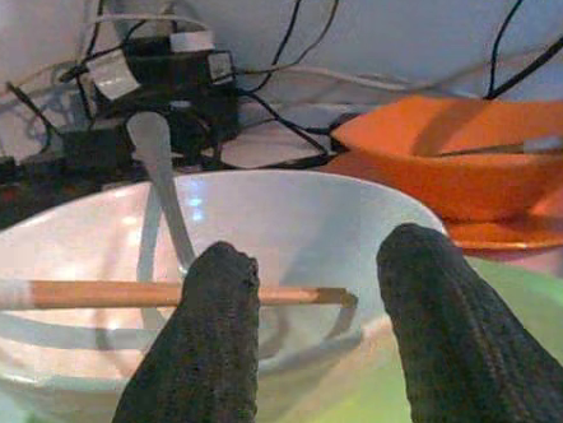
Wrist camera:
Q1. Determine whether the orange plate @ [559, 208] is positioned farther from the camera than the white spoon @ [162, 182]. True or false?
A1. True.

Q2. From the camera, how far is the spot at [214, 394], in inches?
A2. That's 2.5 in.

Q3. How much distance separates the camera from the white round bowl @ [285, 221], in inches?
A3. It's about 9.2 in away.

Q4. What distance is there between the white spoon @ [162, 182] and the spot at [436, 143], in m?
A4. Estimated: 0.255 m.

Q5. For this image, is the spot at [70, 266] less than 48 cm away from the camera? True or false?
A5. True.

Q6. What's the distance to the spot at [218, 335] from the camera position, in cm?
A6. 7.1 cm.

